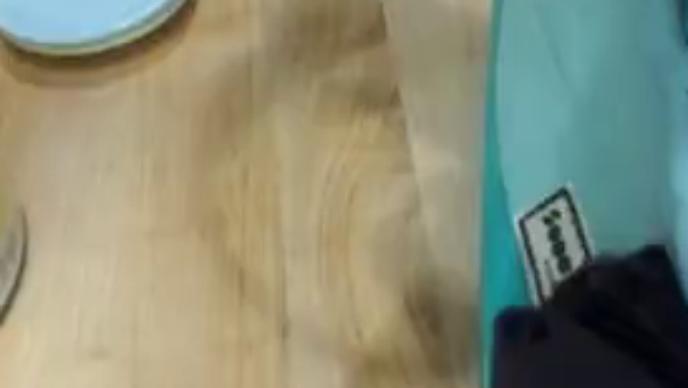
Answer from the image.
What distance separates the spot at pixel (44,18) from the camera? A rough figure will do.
36 cm.
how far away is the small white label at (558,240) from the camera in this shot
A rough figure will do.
21 cm.
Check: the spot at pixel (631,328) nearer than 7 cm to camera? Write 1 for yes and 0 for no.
0
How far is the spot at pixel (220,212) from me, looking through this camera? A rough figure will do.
31 cm.
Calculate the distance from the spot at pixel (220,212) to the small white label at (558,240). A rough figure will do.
14 cm.
